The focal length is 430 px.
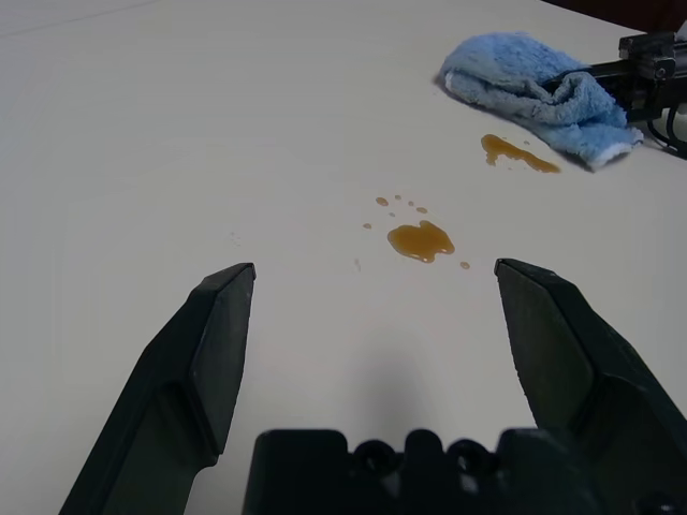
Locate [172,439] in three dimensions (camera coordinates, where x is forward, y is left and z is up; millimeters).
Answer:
(80, 33, -35)

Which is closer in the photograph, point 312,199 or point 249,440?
point 249,440

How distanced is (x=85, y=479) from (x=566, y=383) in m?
0.085

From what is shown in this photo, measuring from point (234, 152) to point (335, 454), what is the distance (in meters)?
0.263

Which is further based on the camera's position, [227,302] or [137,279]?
[137,279]

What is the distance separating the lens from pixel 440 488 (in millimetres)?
55

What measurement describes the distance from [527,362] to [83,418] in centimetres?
16.1

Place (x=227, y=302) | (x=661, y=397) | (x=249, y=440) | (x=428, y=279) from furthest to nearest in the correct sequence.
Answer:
(x=428, y=279) → (x=249, y=440) → (x=227, y=302) → (x=661, y=397)

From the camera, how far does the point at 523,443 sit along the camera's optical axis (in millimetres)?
60

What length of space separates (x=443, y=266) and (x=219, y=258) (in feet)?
0.417

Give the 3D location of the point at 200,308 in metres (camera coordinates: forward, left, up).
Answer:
(0.096, 0.033, -0.011)

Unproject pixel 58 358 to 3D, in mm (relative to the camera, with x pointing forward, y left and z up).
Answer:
(175, 120, -42)

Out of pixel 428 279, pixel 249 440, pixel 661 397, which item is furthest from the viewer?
pixel 428 279

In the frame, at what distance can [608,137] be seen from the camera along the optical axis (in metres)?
0.360

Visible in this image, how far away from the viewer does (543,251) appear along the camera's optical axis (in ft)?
0.893

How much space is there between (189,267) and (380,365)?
0.358ft

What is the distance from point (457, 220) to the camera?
28.0cm

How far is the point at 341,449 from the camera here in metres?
0.060

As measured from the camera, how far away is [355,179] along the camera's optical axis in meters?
0.292

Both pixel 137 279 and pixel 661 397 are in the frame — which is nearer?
pixel 661 397

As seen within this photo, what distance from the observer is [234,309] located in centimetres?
10.9

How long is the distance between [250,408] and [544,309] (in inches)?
5.01

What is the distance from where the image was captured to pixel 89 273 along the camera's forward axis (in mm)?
206
